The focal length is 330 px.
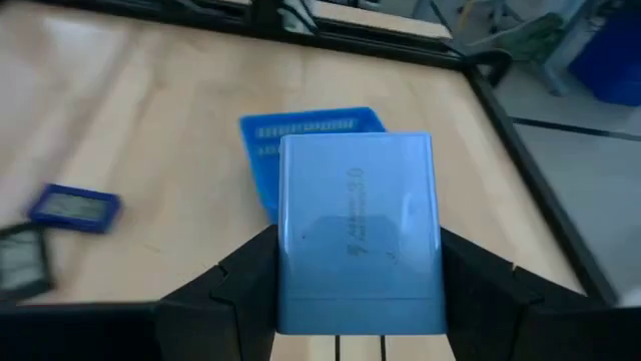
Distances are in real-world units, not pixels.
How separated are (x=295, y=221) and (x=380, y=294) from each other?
27 millimetres

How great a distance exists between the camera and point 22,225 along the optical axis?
0.255 meters

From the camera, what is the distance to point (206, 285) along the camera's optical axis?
0.216 feet

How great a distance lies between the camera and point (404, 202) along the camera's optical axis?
8.3cm

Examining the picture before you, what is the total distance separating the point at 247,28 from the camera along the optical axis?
0.508 meters

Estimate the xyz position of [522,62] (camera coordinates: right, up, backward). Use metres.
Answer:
(1.522, 0.911, -2.458)

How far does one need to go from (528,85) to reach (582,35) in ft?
2.128

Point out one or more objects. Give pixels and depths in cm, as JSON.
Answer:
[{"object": "light blue block", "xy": [358, 246], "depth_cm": 8.1}]

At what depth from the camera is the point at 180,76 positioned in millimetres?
425

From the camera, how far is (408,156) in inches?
3.39

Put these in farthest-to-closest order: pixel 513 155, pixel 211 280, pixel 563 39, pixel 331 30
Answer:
pixel 563 39 > pixel 331 30 > pixel 513 155 > pixel 211 280

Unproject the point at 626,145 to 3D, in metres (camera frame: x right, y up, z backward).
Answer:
(1.987, 0.239, -2.111)

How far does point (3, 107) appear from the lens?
13.31 inches

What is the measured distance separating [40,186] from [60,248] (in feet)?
0.236

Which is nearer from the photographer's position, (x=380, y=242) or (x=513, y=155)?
(x=380, y=242)

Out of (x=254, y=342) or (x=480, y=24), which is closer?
(x=254, y=342)

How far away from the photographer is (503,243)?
1.188ft

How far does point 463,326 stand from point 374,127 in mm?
301
